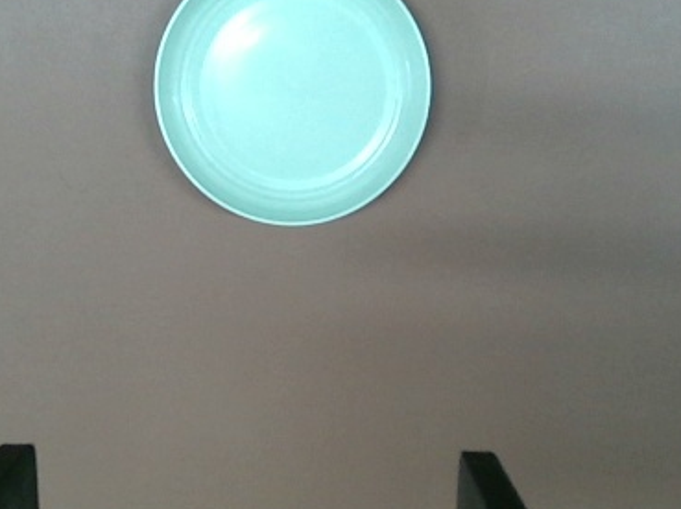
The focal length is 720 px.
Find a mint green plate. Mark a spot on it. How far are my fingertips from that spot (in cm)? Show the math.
Where the fingertips would meet: pixel (248, 486), depth ~ 16.4 cm
Mint green plate: pixel (294, 74), depth ~ 53.4 cm
Ahead = object depth - fingertip depth = 53.4 - 16.4 = 37.0 cm
Right of the fingertips ~ 1.1 cm
Down from the fingertips ~ -16.8 cm
Straight-line distance = sqrt(ahead**2 + right**2 + down**2) = sqrt(37.0**2 + 1.1**2 + (-16.8)**2) = 40.7 cm
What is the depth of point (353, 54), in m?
0.529
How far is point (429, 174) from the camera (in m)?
0.555
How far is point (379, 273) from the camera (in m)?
0.576
